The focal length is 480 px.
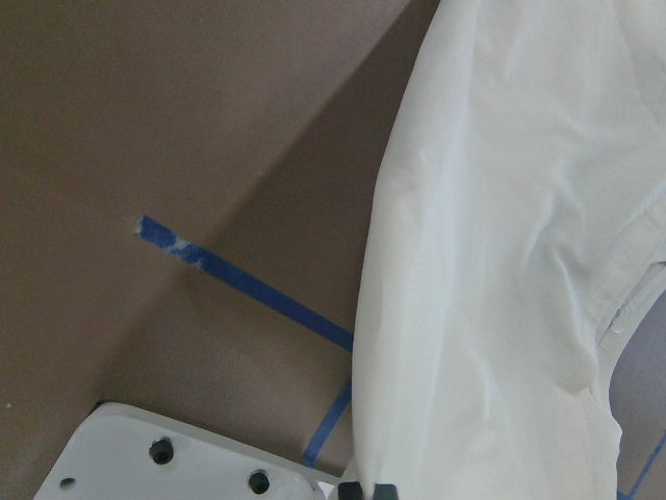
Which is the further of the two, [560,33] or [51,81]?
[560,33]

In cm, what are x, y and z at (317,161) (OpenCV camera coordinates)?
(-0.8, -4.8, 25.6)

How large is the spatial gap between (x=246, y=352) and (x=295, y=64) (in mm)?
152

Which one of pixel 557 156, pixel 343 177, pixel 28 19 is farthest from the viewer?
pixel 557 156

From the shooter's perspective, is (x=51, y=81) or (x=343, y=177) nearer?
(x=51, y=81)

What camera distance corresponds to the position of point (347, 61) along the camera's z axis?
253 mm

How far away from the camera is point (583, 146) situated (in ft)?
1.07

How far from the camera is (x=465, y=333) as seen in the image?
31.2 cm

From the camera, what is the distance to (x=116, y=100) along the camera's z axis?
0.21 meters

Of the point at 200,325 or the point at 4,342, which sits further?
the point at 200,325

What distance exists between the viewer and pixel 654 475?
491mm

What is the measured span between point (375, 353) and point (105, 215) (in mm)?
133

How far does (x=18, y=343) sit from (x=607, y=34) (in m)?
0.38

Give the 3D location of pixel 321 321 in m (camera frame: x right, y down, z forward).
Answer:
(-0.007, 0.039, 0.277)

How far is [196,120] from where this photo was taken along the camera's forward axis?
0.23 metres

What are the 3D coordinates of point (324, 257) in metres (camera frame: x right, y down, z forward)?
(-0.005, 0.003, 0.270)

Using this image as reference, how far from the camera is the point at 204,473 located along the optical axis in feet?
0.82

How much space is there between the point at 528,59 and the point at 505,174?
0.07 metres

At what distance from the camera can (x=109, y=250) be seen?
0.22 m

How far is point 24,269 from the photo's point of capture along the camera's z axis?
206mm

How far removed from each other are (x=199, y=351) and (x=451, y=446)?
17.2 centimetres

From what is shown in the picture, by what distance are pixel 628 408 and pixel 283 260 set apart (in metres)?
0.37

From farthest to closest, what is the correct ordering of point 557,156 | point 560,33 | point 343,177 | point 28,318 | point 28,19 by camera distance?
point 557,156
point 560,33
point 343,177
point 28,318
point 28,19
